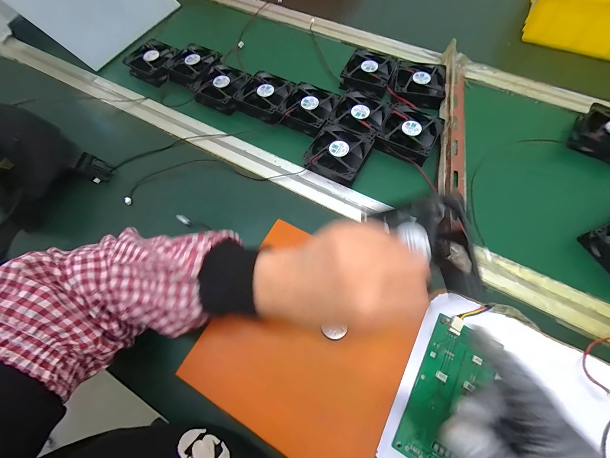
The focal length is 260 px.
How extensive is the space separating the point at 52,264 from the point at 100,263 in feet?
0.110

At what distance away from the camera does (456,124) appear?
406 millimetres

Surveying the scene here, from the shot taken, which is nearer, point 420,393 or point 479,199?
point 420,393

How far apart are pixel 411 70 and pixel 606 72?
0.419 meters

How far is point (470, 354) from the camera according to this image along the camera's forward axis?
0.261 m

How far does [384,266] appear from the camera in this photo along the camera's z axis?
0.546 feet

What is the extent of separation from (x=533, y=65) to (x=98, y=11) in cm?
103.8

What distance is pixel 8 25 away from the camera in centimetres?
50.4

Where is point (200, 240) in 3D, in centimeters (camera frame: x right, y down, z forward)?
(-9.4, 1.0, 23.3)

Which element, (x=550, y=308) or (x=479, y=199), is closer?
(x=550, y=308)

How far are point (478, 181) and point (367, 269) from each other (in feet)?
1.473

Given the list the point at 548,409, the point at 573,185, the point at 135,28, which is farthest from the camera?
the point at 135,28

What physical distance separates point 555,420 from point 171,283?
11.14 inches

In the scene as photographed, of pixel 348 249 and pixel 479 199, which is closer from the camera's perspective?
pixel 348 249

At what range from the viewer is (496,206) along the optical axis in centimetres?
47.4

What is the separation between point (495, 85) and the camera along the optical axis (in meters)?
0.444

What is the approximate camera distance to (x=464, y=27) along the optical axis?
0.629 m

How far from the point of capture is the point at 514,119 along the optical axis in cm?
45.0

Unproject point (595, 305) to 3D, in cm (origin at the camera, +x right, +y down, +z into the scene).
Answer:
(32.7, 8.6, 29.1)

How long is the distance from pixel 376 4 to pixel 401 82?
433 millimetres

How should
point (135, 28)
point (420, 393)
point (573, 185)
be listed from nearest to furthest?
point (420, 393)
point (573, 185)
point (135, 28)

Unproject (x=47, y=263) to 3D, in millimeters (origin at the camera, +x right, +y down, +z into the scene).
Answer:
(-214, 29, 214)

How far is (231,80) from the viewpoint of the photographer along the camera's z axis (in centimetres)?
44.3
